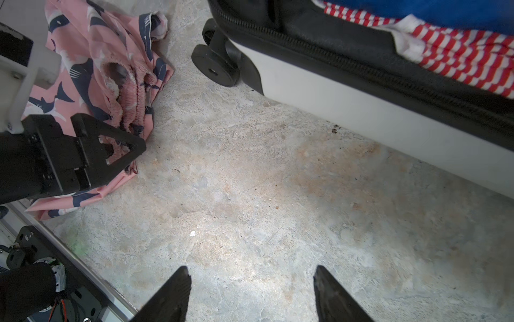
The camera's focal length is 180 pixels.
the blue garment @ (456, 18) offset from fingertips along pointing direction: 12.5 centimeters
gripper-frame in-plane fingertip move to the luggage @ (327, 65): right by 5.1 centimeters; up by 9.3 centimeters
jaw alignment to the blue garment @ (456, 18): right by 17.5 centimeters; up by 12.7 centimeters
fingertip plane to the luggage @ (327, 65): 6.4 centimeters
